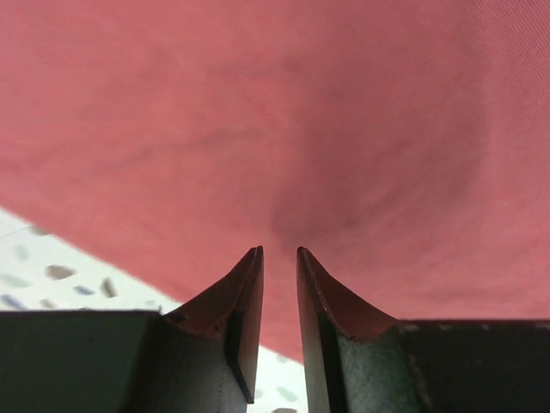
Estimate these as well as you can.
Operator: To get my fingers lined up with the red cloth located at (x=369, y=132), which way and how far do I move sideways? (in inches) Format: JSON Count left as positive.
Robot: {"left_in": -1.4}
Operator: How far does the TCP still need to travel forward to reach the level of the red cloth? (in inches) Format: JSON
Robot: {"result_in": 1.0}
